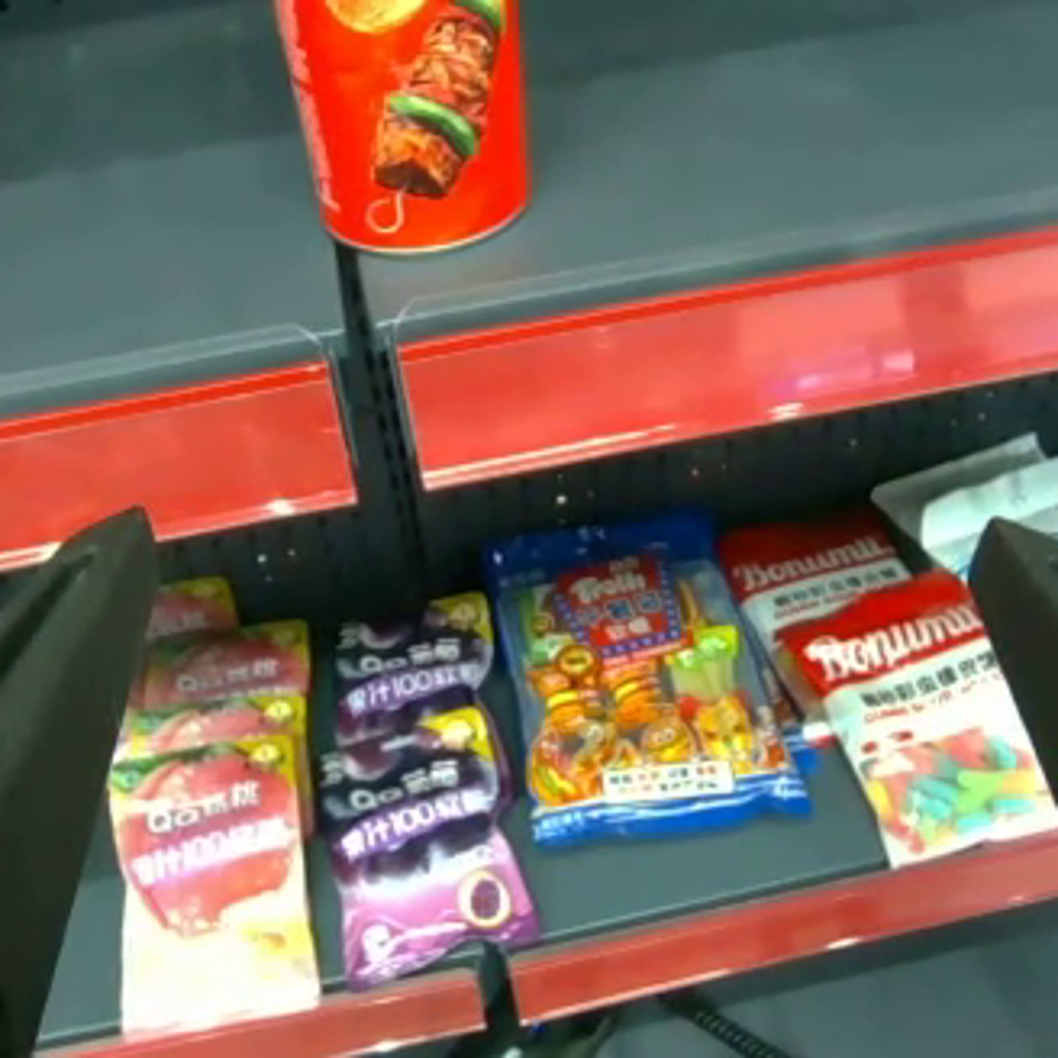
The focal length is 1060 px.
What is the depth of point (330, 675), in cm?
71.1
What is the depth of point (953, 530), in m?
0.690
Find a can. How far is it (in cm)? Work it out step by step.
Location: (404, 66)
Endpoints: (303, 128), (525, 117)
Apparent span = √((525 - 303)² + (128 - 117)²) = 222 px
Physical span ≈ 6.3 cm
Depth = focal length · physical span / apparent span = 1060 · 6.3 / 222 = 30.1 cm
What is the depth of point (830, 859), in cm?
60.5
